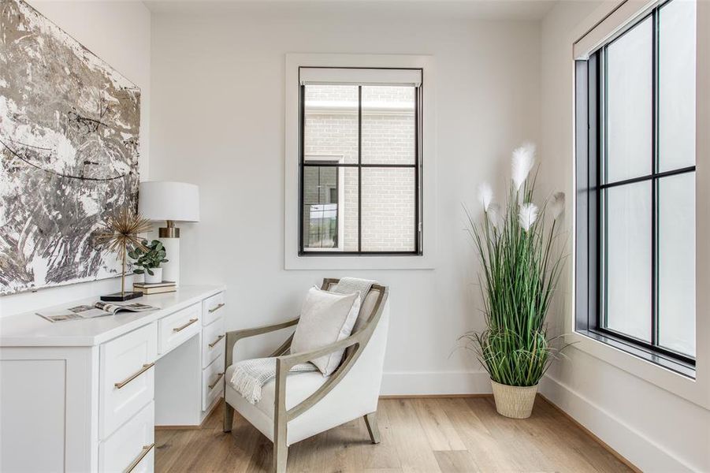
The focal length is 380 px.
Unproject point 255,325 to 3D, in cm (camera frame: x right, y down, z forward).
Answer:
(-69, 62, 265)

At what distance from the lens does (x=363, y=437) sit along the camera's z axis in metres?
2.12

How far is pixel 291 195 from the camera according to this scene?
2.64 m

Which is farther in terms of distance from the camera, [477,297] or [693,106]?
[477,297]

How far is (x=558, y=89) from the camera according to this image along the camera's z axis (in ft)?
8.26

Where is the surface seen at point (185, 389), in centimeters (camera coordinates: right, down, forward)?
(-98, 88, 220)

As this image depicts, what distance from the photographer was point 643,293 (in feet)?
6.40

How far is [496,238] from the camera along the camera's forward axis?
2646mm

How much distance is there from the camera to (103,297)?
187 cm

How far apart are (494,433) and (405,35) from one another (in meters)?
2.64

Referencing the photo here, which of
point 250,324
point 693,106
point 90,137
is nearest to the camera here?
point 693,106

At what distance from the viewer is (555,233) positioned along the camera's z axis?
2.52 metres

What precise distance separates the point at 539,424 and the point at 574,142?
5.67ft

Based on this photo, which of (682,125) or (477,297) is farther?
(477,297)

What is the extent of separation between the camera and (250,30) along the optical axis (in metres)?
2.65

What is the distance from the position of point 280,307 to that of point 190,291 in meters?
0.62

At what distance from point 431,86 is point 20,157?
2.34 m

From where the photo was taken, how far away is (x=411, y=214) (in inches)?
109

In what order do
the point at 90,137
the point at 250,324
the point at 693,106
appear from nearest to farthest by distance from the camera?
the point at 693,106 → the point at 90,137 → the point at 250,324

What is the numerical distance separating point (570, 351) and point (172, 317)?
2.33 meters

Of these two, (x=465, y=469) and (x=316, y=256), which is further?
(x=316, y=256)

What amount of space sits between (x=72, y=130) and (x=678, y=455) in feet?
10.2

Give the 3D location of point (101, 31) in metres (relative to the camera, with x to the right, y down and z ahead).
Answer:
(-1.42, -1.15, 2.12)
